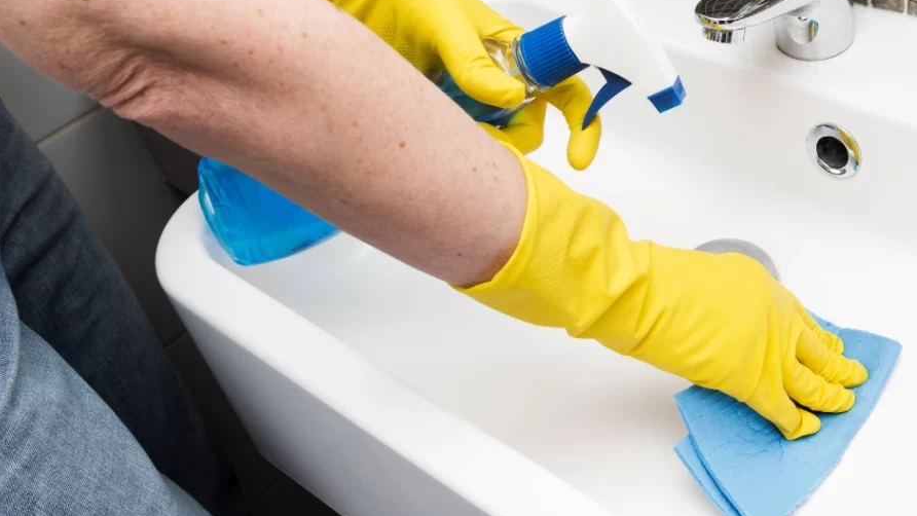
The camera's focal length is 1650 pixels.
Give the depth of the blue plastic bottle at (254,217) relative to the camera. [mm]
=> 1227 millimeters.
distance from camera to the yellow rubber glove at (671,308) in mm?
=> 1031 millimeters.
Straight-line distance, the yellow rubber glove at (671,308) to the blue plastic bottle at (254,217) in mm?
=> 346 millimeters.
Depth of the blue cleaning cloth at (765,451) from the viewer in mm?
=> 1052 millimeters.
closer one? the surface at (697,451) / the surface at (253,83)
=> The surface at (253,83).
For this image, determine the depth of the spray bottle at (583,51). [mm]
=> 1030 millimeters.
So which is further, the surface at (32,375) or the surface at (354,176)?
=> The surface at (32,375).
What's the z-distance of the blue bottle cap from the camera in mm?
=> 1053 millimeters.
